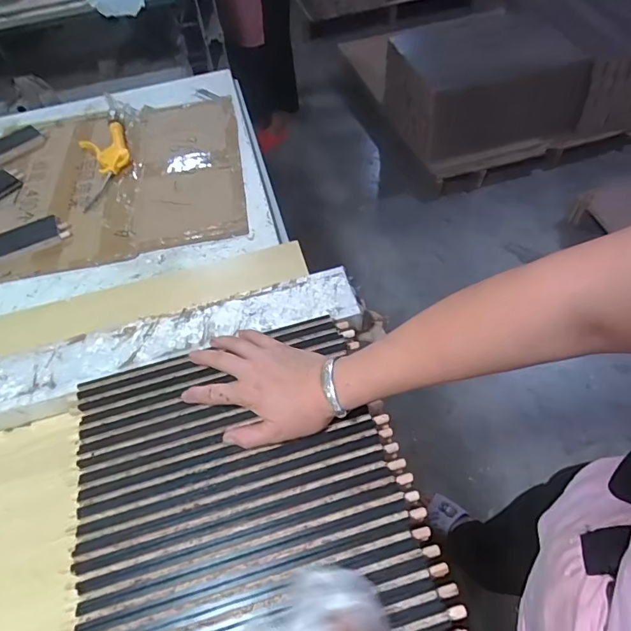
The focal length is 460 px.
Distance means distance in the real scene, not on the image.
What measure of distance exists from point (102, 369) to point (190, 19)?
54.01 inches

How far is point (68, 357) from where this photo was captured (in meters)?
0.537

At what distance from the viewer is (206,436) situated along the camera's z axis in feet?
1.480

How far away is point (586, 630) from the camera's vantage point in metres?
0.314

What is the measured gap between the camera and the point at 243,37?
171.4 centimetres

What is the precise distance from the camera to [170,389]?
483 mm

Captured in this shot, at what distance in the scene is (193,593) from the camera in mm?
377

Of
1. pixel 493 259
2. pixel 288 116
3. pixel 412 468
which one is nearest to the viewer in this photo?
pixel 412 468

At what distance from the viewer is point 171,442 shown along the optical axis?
452mm

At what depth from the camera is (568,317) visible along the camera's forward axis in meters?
0.289

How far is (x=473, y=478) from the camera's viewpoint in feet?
4.228

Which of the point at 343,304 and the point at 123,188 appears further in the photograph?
the point at 123,188

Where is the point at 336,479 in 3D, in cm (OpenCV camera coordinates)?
(1.9, 15.1, 41.9)

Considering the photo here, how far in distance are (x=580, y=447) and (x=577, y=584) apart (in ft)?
3.722

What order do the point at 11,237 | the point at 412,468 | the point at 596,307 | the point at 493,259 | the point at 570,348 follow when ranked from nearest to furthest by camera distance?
the point at 596,307, the point at 570,348, the point at 11,237, the point at 412,468, the point at 493,259

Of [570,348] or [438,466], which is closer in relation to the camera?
[570,348]

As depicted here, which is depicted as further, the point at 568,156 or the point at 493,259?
the point at 568,156

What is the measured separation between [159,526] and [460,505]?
1033 mm

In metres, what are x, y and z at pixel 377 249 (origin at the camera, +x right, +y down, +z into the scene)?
(0.242, -0.259, 1.794)

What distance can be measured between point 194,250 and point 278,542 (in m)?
0.448

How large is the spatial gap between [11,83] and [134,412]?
1.742 m

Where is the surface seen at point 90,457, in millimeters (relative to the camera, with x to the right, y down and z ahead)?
(-221, 140, 450)
